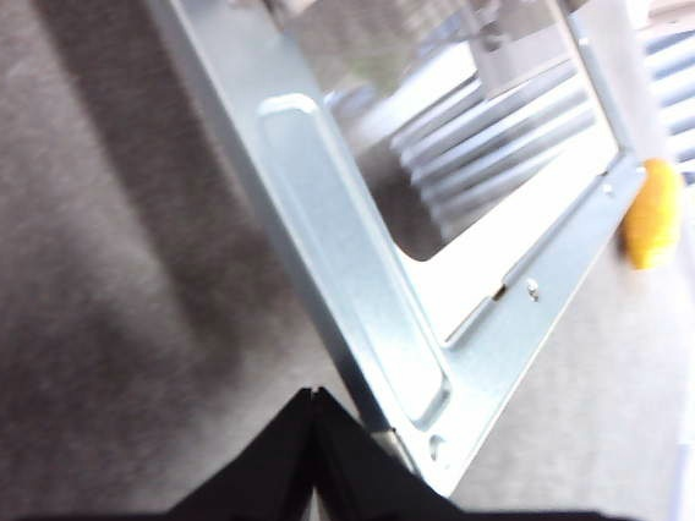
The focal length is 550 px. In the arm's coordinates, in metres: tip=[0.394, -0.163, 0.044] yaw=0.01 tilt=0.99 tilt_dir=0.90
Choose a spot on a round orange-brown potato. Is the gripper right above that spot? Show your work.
Round orange-brown potato: pixel (655, 214)
Where the gripper would land: (317, 427)
Offset right in the picture ≈ 0.388 m
Offset up in the picture ≈ 0.198 m
Picture right, in the arm's axes = (cos(yaw), sin(yaw)) = (cos(0.01), sin(0.01)) = (1.000, 0.010)
Picture up, in the arm's axes = (-sin(yaw), cos(yaw)) = (-0.010, 1.000)
Move = offset right × picture right + offset up × picture up = 0.388 × (1.000, 0.010) + 0.198 × (-0.010, 1.000) = (0.386, 0.202) m
Goal = tip + move = (0.394, -0.163) + (0.386, 0.202) = (0.780, 0.039) m
Distance to move = √(0.386² + 0.202²) = 0.436 m
Lined up (within 0.02 m)? 0.436 ≥ 0.02, so no
